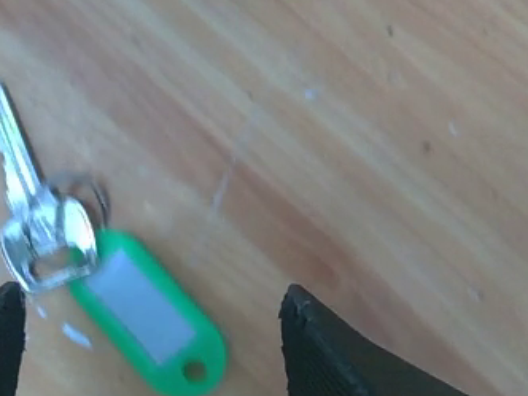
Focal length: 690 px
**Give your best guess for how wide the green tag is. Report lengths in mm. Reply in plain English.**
Probably around 21 mm.

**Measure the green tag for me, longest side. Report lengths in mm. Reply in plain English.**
Best guess, 42 mm.

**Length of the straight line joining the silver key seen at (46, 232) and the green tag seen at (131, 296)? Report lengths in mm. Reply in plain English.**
Around 26 mm.

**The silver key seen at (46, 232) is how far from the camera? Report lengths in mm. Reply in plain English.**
Its depth is about 170 mm.

